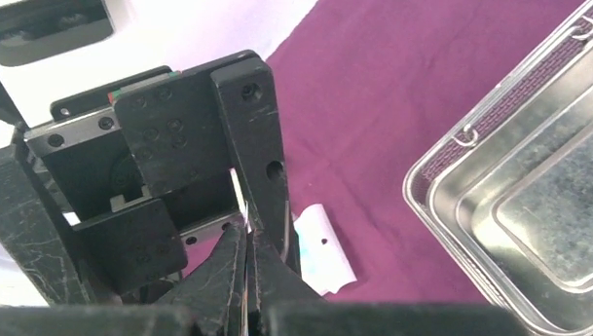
quick check: the surface at 589,302 or the surface at 477,166 closer to cam? Answer: the surface at 589,302
quick check: the surface at 518,201 or the surface at 263,31 closer to cam? Answer: the surface at 518,201
quick check: the surface at 411,93 or the surface at 343,86 closer to cam? Answer: the surface at 411,93
What's the camera depth reading for the surface at 177,94? Answer: 157 mm
Kindly provide the distance between the surface at 343,86 and the surface at 589,302. Answer: 364 mm
Between the surface at 411,93 and the surface at 177,94, how far is it? Answer: 391 mm
